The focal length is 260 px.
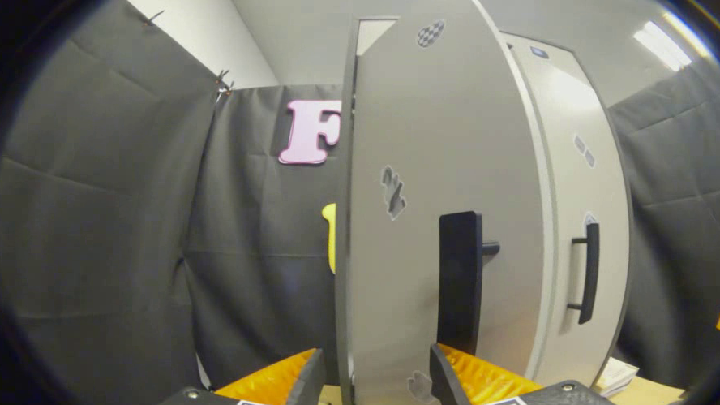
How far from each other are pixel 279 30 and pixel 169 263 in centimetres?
235.0

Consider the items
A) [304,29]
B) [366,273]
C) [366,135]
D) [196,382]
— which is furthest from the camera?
[304,29]

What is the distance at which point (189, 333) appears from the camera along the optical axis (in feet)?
2.17

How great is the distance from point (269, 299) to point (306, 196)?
1.442 feet

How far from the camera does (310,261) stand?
0.85 metres

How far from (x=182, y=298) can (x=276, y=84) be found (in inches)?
110.90

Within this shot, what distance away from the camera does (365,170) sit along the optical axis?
0.35 metres

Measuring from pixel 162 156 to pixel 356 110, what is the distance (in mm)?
763

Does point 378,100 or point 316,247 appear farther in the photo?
point 316,247

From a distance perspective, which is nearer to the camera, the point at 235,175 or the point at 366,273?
the point at 366,273

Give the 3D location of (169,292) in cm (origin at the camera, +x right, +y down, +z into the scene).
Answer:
(-65.3, 32.5, 64.9)

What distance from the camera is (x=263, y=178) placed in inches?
36.57

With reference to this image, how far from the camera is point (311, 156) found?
3.217 ft

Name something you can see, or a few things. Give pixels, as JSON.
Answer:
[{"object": "black handle", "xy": [459, 283]}]

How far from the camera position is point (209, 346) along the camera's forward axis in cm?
70.8

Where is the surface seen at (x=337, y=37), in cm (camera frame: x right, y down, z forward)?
(-24.3, -179.3, 201.1)

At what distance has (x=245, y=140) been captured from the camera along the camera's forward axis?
973mm

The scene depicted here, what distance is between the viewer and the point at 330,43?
6.889 ft
